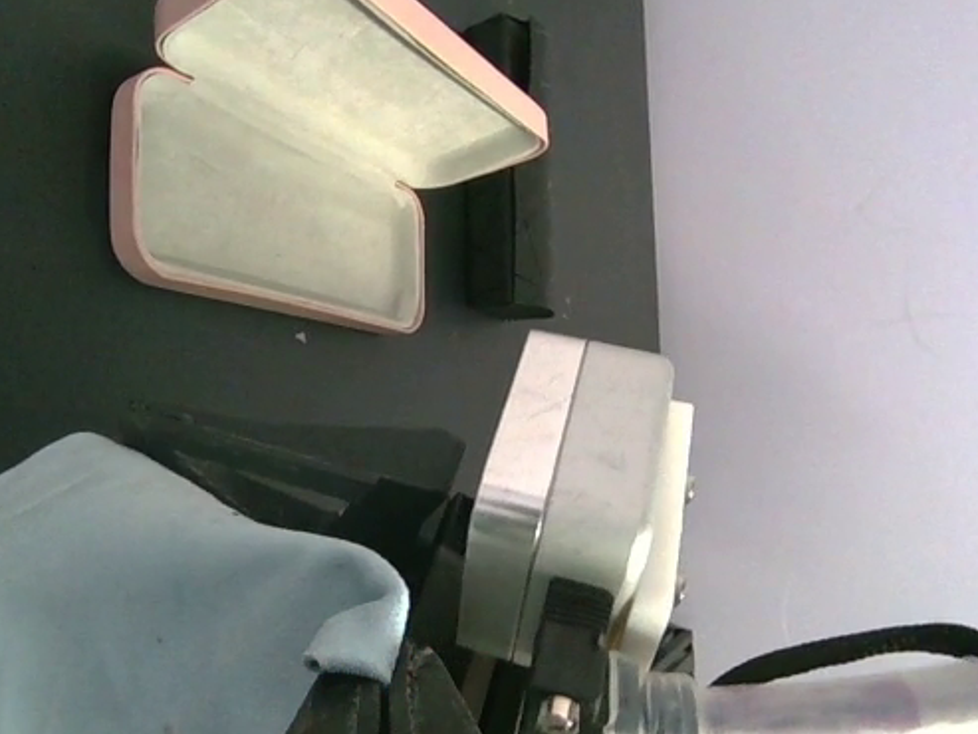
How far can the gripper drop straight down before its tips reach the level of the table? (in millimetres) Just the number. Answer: 156
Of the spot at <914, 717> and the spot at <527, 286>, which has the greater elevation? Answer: spot at <914, 717>
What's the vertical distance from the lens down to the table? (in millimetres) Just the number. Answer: 212
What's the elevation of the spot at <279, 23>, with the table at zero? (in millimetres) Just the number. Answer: 53
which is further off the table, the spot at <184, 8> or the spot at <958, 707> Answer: spot at <958, 707>
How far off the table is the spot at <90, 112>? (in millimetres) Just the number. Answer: 0
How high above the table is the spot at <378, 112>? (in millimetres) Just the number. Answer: 41
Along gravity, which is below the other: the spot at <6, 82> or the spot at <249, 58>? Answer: spot at <6, 82>
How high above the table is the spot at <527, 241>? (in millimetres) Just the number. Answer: 33
